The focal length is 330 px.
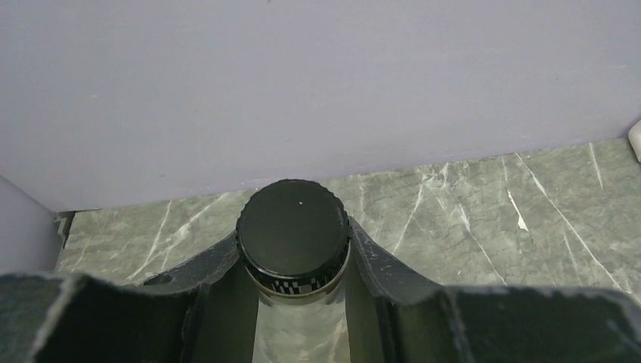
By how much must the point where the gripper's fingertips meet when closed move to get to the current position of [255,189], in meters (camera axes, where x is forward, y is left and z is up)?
(0.241, 0.070, 0.010)

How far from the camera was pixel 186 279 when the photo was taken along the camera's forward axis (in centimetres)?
7.5

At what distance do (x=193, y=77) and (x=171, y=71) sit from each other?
0.68 inches

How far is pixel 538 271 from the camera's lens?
1.044 ft

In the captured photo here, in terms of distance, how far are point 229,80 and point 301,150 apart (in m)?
0.110

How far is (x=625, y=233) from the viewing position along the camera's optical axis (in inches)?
13.08

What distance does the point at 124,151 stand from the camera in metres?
0.328

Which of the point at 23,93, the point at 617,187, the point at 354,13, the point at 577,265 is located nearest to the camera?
the point at 354,13

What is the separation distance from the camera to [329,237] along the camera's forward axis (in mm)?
99

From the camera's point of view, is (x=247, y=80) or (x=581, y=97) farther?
(x=581, y=97)

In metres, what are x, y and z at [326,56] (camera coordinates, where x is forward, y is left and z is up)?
(0.264, -0.006, 0.103)

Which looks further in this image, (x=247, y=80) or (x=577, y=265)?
(x=577, y=265)

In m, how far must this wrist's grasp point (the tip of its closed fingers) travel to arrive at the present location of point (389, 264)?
0.065

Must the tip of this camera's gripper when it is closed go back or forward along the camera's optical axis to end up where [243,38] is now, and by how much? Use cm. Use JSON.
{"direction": "forward", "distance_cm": 9.4}

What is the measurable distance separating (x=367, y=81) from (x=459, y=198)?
0.175 metres

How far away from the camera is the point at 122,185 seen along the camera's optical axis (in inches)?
14.46

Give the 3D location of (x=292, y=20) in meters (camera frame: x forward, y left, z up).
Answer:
(0.237, 0.020, 0.119)

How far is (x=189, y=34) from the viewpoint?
0.237 m

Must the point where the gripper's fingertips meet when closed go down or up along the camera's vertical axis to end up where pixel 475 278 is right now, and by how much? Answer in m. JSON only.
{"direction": "down", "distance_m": 0.076}

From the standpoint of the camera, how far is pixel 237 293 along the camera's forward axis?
0.291 feet

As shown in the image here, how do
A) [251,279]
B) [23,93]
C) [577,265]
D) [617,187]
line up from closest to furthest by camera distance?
[251,279], [23,93], [577,265], [617,187]

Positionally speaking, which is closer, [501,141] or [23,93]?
[23,93]

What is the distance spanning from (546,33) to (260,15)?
23.3cm

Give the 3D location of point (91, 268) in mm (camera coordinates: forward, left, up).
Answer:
(349, 247, -92)

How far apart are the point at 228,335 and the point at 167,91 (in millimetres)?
249

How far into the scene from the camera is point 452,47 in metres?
0.269
